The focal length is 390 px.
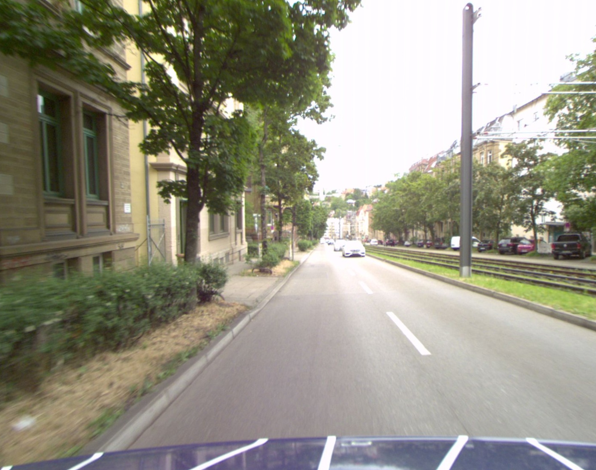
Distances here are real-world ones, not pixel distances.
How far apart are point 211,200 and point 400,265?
596 inches

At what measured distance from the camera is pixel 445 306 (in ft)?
29.7

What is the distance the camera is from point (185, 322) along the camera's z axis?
6621 millimetres

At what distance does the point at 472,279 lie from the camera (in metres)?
13.0

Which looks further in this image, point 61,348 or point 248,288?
point 248,288

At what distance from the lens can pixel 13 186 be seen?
713cm

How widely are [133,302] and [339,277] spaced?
509 inches

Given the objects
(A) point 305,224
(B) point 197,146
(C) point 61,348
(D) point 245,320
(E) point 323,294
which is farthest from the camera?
(A) point 305,224

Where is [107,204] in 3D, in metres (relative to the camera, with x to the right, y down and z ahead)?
(-4.61, -0.74, 10.05)

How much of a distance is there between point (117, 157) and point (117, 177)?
0.82 m

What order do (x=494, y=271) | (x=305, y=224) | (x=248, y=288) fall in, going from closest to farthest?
1. (x=248, y=288)
2. (x=494, y=271)
3. (x=305, y=224)

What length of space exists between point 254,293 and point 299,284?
3118 mm

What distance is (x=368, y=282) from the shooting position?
1490cm

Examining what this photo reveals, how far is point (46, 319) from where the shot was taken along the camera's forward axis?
353cm

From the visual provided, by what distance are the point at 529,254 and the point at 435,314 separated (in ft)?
89.7

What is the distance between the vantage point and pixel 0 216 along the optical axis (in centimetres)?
685

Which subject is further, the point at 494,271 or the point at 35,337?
the point at 494,271

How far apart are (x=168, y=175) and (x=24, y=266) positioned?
7.05 m

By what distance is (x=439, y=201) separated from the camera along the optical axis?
169 ft

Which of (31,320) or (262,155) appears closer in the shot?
(31,320)

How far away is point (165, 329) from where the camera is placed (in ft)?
18.9

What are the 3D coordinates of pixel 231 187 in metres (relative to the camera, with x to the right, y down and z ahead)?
(-1.10, -0.82, 6.85)

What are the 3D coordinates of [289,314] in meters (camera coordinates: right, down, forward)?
(-0.12, 1.81, 8.81)
